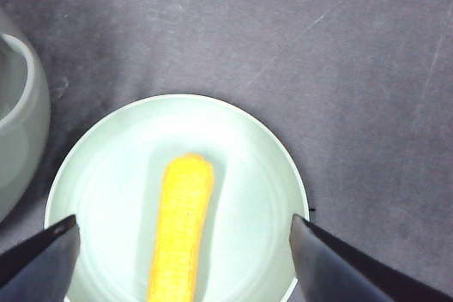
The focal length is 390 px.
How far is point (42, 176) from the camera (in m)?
0.339
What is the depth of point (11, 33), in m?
0.257
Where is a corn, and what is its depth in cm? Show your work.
Position in the image: (187, 190)
Edge pixels: (155, 245), (198, 250)
Apparent size = √((198 - 155)² + (250 - 245)²) = 43 px
Real size ≈ 3.1 cm
Depth = focal length × real size / apparent size = 390 × 3.1 / 43 = 28.1 cm
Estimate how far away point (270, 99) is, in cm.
34.7
